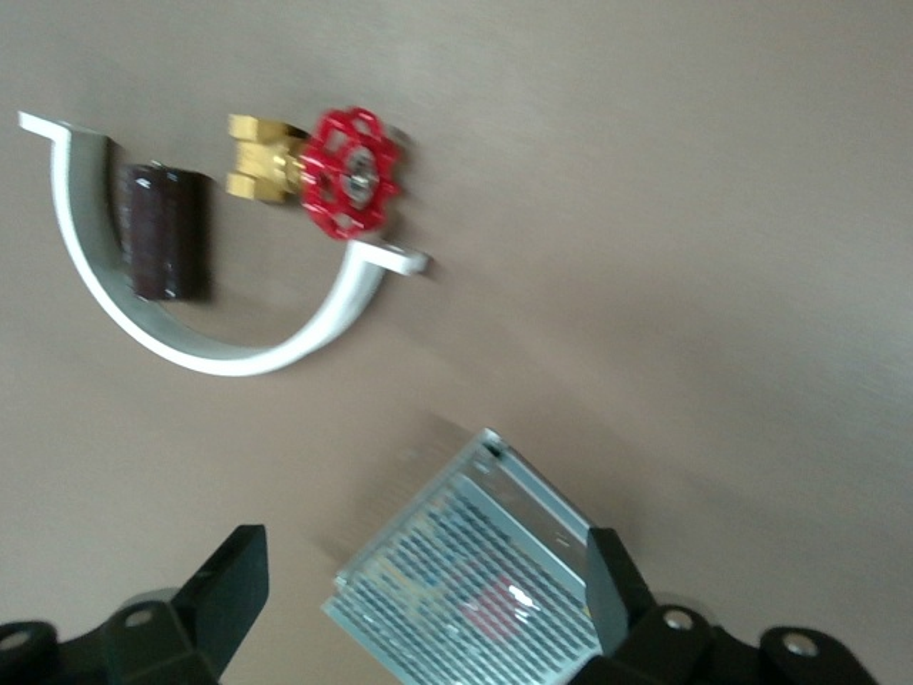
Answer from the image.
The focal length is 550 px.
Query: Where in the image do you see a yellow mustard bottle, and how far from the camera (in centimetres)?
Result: No yellow mustard bottle in this image
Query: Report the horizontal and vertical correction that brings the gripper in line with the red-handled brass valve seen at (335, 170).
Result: Left by 3.6 cm, then up by 12.5 cm
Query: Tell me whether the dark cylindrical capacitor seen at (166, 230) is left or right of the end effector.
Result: Left
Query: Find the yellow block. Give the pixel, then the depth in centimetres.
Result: Not in frame
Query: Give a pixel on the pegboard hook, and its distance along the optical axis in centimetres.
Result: Not visible
